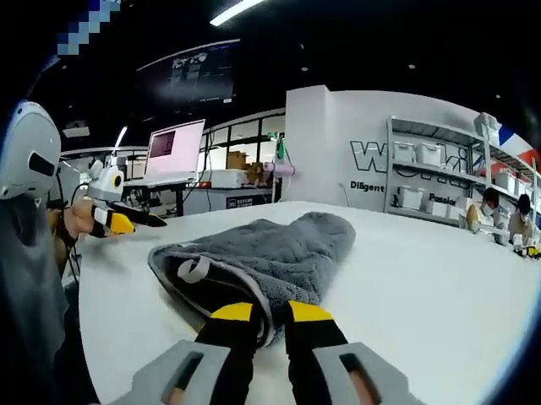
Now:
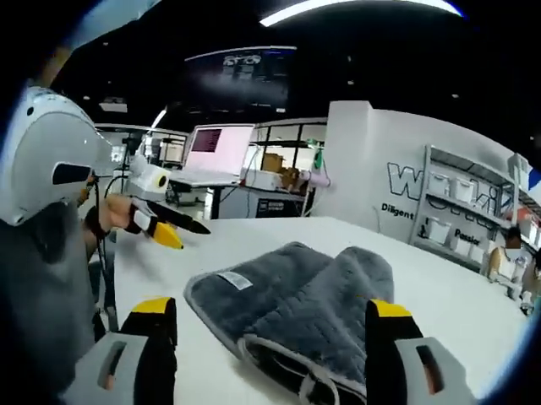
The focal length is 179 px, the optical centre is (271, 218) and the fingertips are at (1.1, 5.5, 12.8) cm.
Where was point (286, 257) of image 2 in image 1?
[245, 230]
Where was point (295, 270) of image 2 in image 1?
[253, 239]
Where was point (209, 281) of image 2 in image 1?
[169, 249]
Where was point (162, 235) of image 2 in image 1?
[117, 223]
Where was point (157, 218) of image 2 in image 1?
[113, 211]
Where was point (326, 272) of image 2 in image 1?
[279, 232]
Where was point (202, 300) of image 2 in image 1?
[162, 263]
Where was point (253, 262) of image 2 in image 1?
[212, 236]
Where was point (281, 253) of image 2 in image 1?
[241, 228]
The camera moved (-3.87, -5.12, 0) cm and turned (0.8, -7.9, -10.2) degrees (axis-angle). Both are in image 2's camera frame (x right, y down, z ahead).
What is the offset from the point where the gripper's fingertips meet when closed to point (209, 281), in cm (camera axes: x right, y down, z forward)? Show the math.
In image 1: (169, 249)
Lens distortion: too large to triangulate
Depth ≈ 23.7 cm
Right of the camera ≈ -8.9 cm
Down from the camera ≈ 9.2 cm
From the fingertips = (right, down, depth) − fingertips = (-8.9, 9.2, 23.7) − (1.1, 5.5, 12.8) = (-10.0, 3.7, 10.9) cm
Between the fingers? no
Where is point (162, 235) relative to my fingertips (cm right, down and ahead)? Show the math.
In image 1: (117, 223)
Lens distortion: too large to triangulate
Depth ≈ 21.9 cm
Right of the camera ≈ -15.4 cm
Down from the camera ≈ 2.5 cm
From the fingertips = (right, down, depth) − fingertips = (-15.4, 2.5, 21.9) − (1.1, 5.5, 12.8) = (-16.5, -3.0, 9.1) cm
Between the fingers? no
